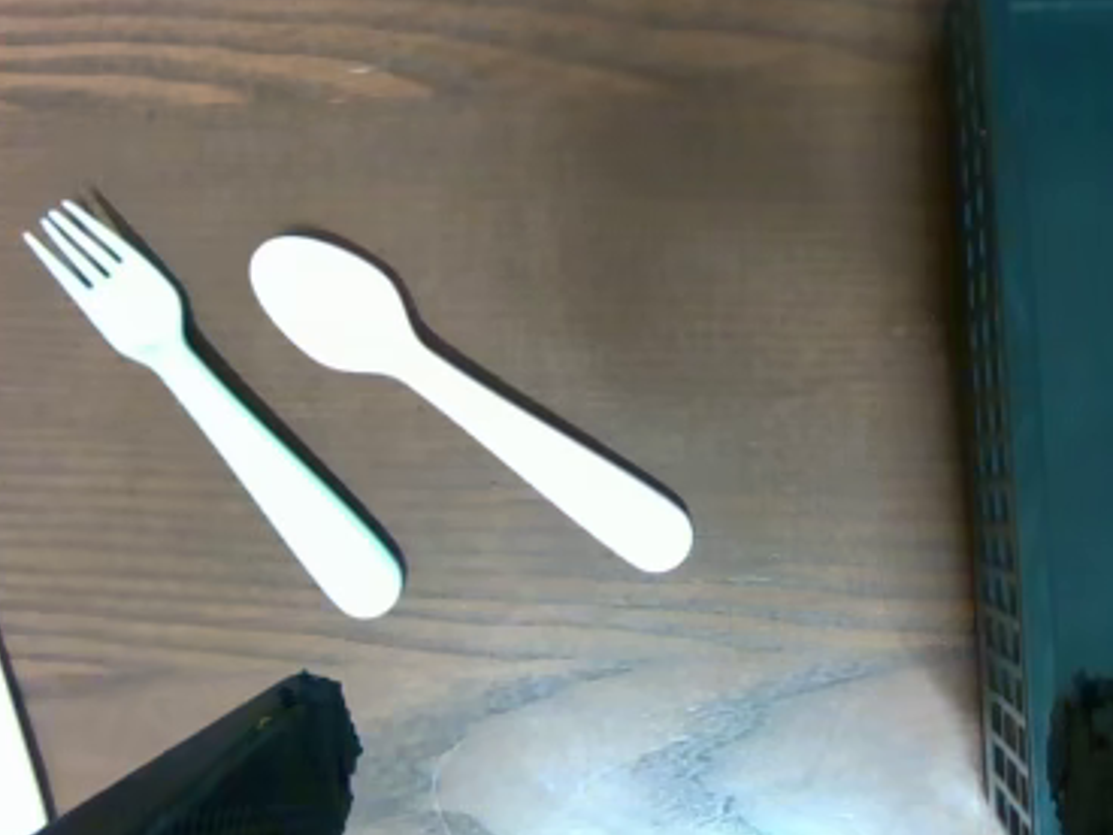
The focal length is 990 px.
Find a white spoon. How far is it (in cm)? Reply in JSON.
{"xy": [331, 294], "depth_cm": 30.9}
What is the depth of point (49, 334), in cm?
31.0
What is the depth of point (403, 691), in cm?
30.0
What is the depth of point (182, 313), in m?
0.31
